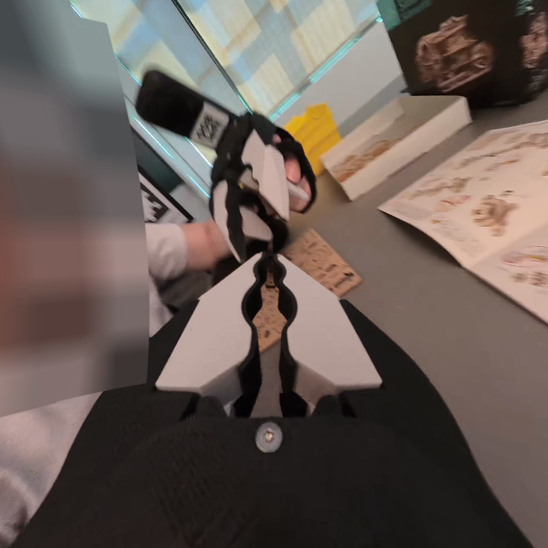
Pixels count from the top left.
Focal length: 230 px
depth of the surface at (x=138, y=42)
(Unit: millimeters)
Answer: About 2115 mm.
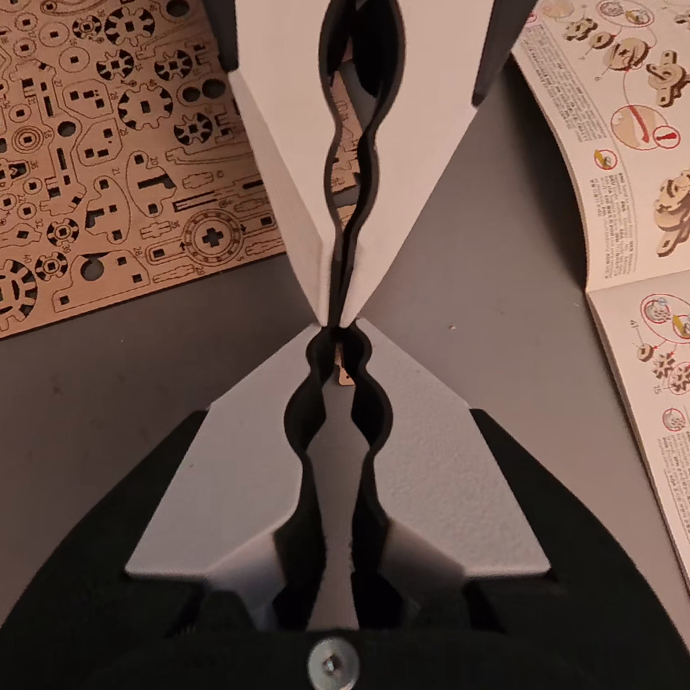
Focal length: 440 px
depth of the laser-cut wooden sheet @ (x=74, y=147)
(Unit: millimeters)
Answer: About 187 mm.
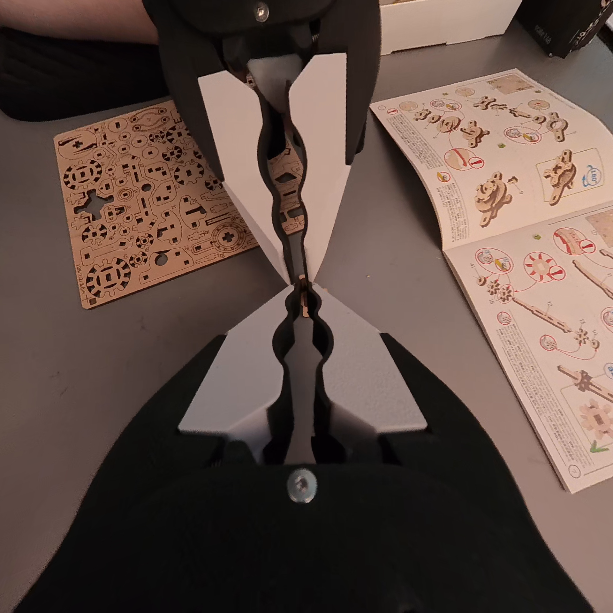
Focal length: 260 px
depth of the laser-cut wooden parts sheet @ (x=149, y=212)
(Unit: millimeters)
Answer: About 194 mm.
